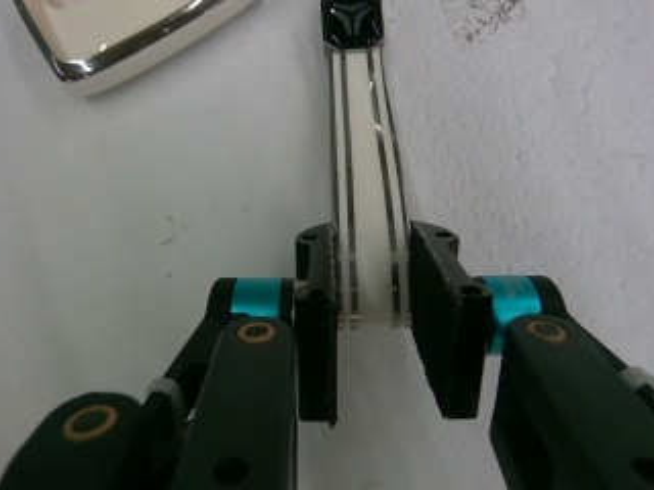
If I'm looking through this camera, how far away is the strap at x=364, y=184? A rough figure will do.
approximately 10 cm

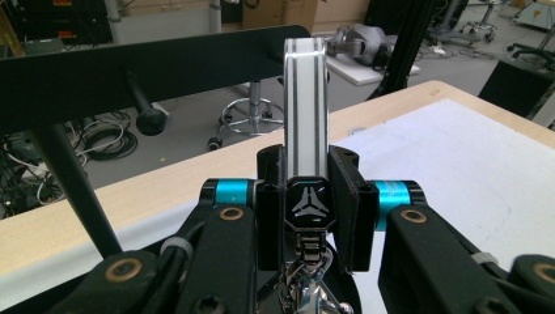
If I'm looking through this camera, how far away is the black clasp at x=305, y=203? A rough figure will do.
approximately 9 cm

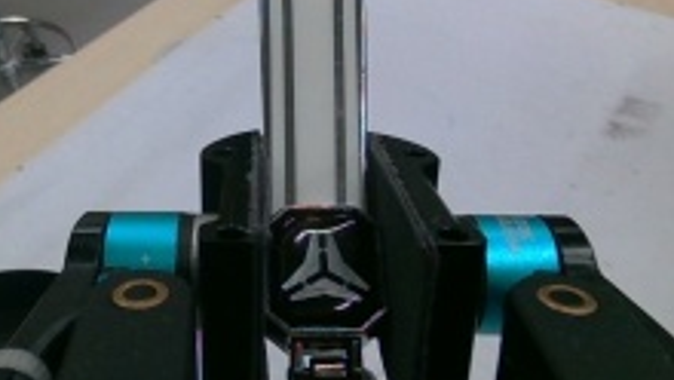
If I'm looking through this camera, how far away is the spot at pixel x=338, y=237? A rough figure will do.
approximately 9 cm

